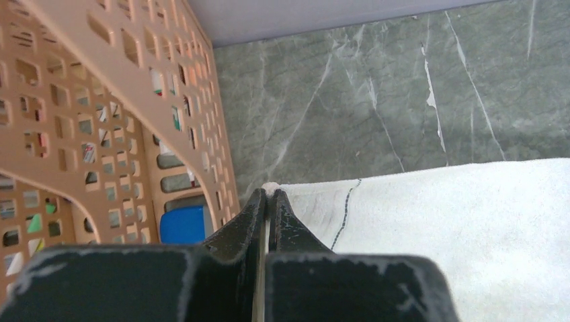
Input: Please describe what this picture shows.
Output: The picture shows a dark gripper over a white cloth on a grey marbled surface, beside a tan perforated plastic basket containing several partly visible items.
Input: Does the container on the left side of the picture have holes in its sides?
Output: Yes, the container on the left has many holes in its sides.
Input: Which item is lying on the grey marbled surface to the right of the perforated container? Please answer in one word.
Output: Cloth
Input: Distance between the surface at x=507, y=174 and the towel at x=470, y=229 please
Measure in cm. Tell me briefly.
Output: Just about 5.6 cm.
